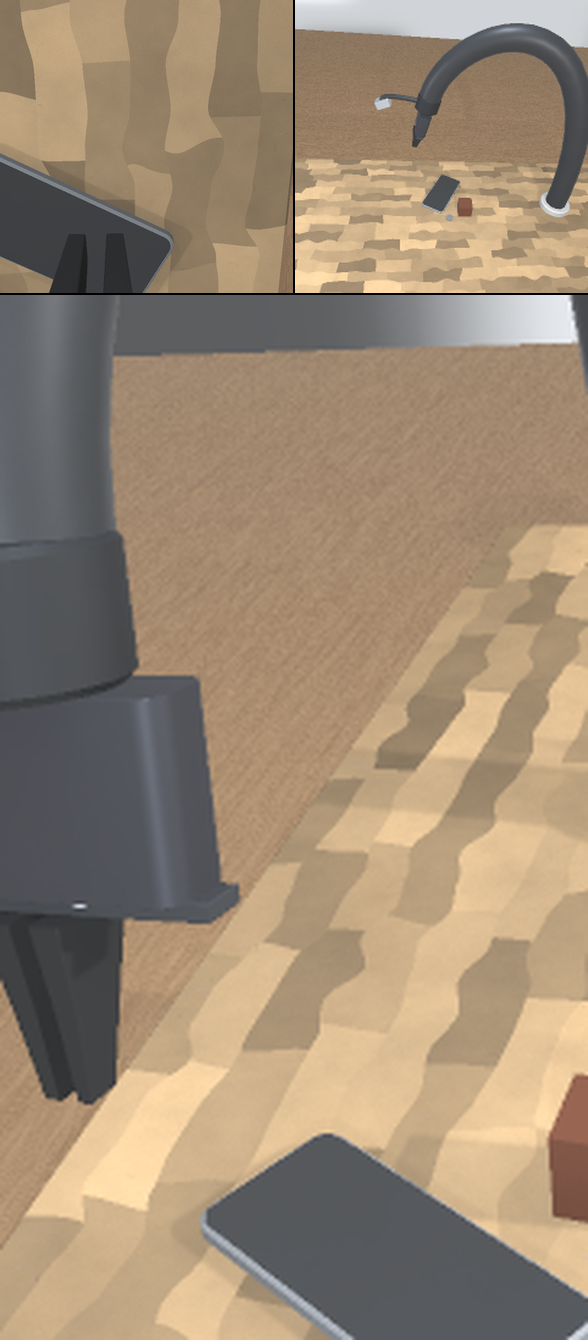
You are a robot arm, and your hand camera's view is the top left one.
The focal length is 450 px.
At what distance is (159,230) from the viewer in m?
0.310

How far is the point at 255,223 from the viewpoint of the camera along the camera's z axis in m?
0.314

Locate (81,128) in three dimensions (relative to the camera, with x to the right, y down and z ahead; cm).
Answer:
(-4.2, -1.1, 29.0)

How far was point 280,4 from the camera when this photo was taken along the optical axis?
0.259m

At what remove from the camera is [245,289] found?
0.335 m

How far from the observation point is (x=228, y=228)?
1.036 ft

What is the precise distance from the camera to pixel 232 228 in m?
0.316

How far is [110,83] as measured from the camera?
0.278 metres

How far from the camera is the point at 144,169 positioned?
0.300 metres

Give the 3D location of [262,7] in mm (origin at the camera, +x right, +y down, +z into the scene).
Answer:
(66, -80, 259)

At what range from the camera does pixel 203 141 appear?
0.292m

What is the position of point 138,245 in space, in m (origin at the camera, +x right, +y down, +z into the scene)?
(-0.005, 0.068, 0.313)
